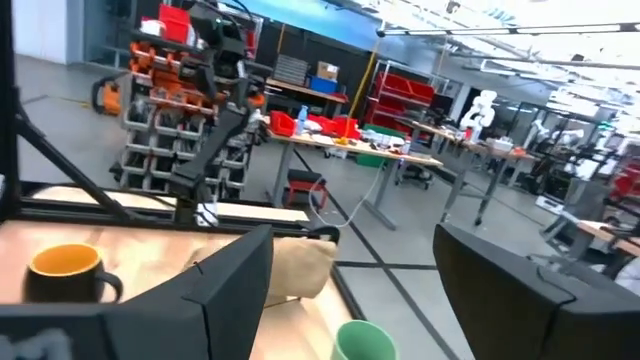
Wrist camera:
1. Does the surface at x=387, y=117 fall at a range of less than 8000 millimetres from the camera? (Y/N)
Y
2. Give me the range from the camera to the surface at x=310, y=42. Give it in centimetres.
Roughly 451.5 centimetres
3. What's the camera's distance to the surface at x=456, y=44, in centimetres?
Roughly 519.1 centimetres
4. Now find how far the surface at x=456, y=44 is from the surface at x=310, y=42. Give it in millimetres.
Roughly 2459 millimetres
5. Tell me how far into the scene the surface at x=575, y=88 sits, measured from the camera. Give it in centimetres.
Roughly 518.0 centimetres
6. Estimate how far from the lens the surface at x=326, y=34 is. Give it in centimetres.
Roughly 477.5 centimetres
